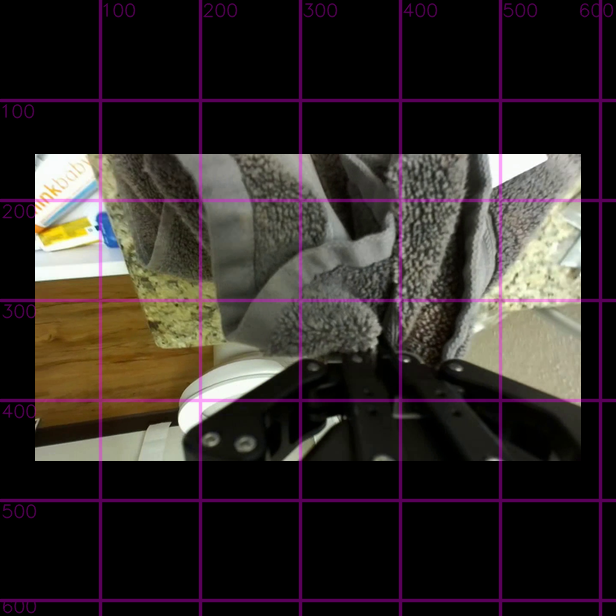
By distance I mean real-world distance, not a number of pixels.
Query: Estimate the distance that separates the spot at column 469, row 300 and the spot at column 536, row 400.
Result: around 5 cm
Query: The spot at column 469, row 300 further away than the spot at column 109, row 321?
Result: no
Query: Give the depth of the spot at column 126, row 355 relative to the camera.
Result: around 147 cm
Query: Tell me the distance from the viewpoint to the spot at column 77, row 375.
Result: around 148 cm
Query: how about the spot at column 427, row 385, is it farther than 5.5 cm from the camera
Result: yes
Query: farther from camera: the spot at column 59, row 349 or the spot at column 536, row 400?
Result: the spot at column 59, row 349
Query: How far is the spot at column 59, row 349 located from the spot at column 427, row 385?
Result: around 173 cm
